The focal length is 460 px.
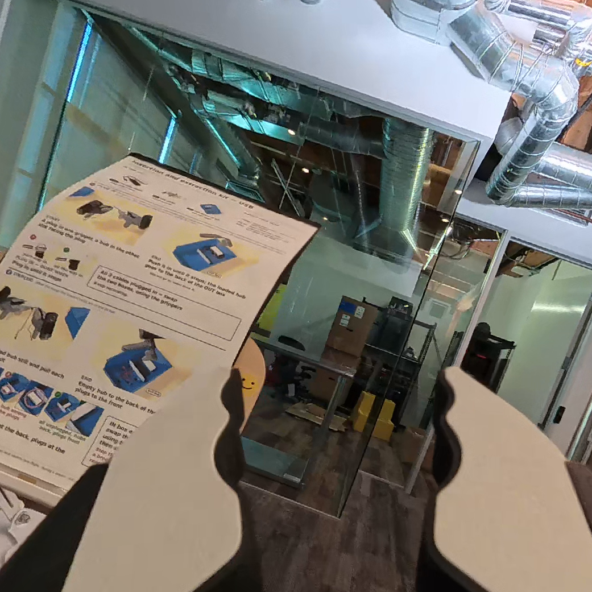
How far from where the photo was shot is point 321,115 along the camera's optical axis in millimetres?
4056

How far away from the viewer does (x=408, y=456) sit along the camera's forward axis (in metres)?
4.50

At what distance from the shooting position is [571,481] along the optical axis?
75 millimetres

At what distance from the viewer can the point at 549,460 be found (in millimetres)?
81

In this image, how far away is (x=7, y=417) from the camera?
477 mm

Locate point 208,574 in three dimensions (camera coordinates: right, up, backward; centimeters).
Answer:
(-1.3, -4.2, -6.3)

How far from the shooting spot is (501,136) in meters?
3.21

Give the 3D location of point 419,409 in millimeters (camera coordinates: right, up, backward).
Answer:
(1284, -1208, -4410)

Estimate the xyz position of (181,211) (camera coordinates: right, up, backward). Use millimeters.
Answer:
(-136, 90, -628)

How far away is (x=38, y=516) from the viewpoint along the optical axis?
0.58 m

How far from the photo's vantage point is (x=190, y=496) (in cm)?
7.9

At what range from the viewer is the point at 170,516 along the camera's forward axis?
0.07 metres
